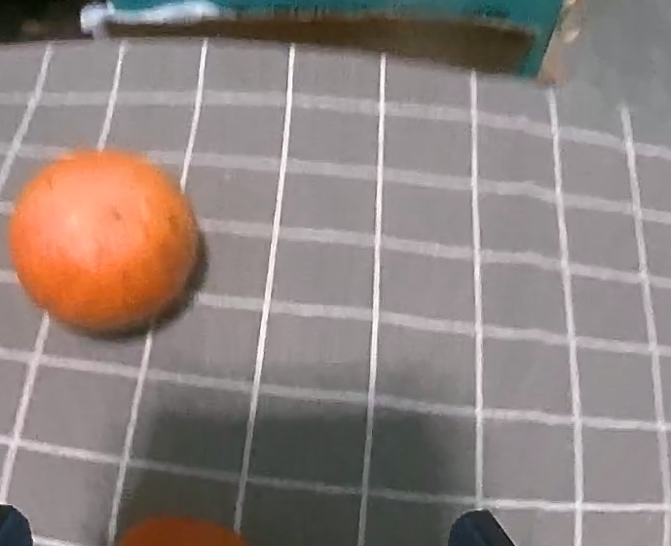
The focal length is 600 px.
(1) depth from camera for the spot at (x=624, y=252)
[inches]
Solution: 9.7 inches.
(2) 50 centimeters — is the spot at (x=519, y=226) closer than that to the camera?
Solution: Yes.
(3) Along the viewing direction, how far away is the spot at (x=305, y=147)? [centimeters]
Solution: 25.5 centimeters.
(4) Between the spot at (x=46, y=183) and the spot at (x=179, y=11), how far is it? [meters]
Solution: 0.273 meters.
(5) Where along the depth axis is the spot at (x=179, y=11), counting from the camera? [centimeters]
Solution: 39.7 centimeters.
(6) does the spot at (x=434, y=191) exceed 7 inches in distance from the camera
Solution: Yes.
